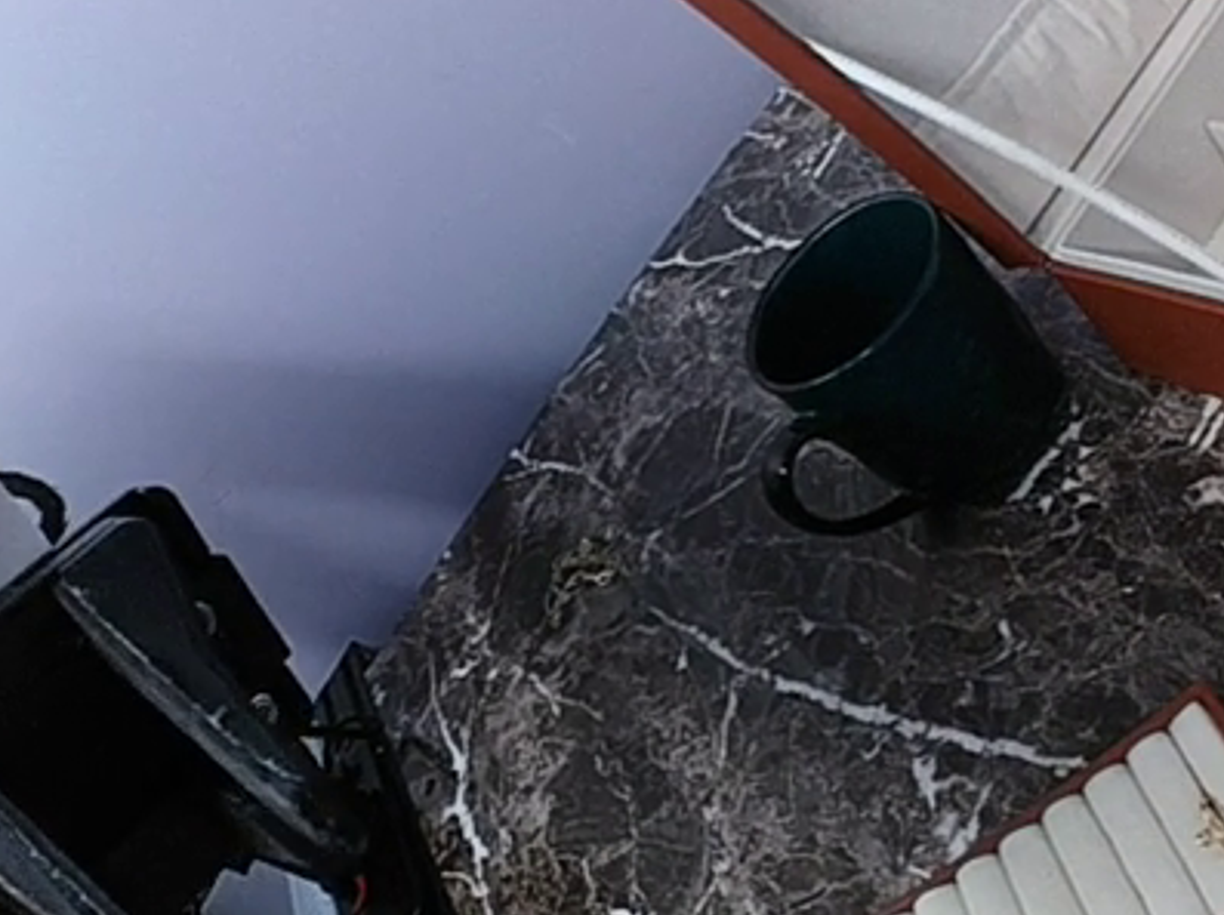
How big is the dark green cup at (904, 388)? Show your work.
Real size ≈ 11.6 cm
Edge pixels: (864, 203), (931, 507)
Apparent size = √((931 - 864)² + (507 - 203)²) = 311 px
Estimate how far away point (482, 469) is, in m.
0.762
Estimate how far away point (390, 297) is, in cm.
68.5
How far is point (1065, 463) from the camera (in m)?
0.361
